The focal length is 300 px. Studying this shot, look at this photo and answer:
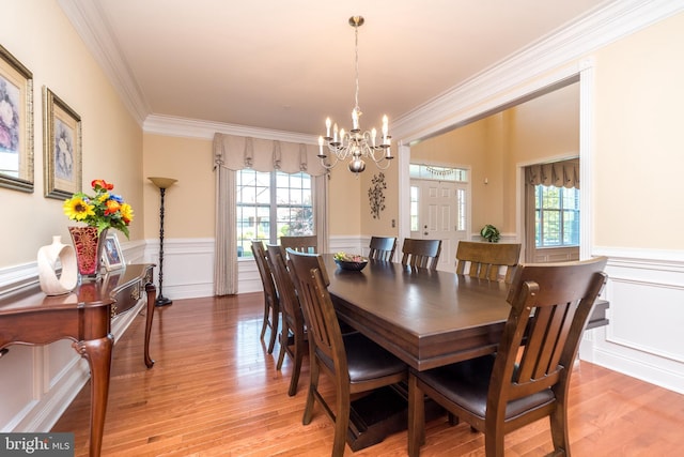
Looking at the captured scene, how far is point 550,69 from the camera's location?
2.68 metres

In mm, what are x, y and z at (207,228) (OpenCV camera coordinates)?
(-2093, 0, 4750)

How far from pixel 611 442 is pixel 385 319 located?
144 centimetres

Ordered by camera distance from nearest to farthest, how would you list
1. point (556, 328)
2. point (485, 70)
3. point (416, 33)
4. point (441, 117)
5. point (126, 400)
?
point (556, 328), point (126, 400), point (416, 33), point (485, 70), point (441, 117)

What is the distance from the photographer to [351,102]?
3.87 meters

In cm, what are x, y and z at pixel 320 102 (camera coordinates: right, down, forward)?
(-28, -161, 388)

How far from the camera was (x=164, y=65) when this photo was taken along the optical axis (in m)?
3.00

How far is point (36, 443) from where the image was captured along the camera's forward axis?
1.36m

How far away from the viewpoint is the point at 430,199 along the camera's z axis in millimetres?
5574

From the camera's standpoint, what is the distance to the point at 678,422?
5.52ft

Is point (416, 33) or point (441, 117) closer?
point (416, 33)

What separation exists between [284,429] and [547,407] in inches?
49.7

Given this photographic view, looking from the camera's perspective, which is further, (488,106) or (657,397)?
(488,106)

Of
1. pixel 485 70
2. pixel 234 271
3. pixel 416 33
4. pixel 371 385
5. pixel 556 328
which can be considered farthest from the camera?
pixel 234 271

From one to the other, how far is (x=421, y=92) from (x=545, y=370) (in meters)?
3.30

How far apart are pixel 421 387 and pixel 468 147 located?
5519 millimetres

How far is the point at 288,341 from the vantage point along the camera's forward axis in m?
2.45

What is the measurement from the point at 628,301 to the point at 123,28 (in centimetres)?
441

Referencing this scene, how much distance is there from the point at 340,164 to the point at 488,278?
3929 millimetres

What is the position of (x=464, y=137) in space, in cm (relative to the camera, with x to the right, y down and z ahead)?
(235, -174, 583)

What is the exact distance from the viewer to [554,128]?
16.3 feet

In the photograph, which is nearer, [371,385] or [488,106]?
[371,385]

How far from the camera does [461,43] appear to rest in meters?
2.66
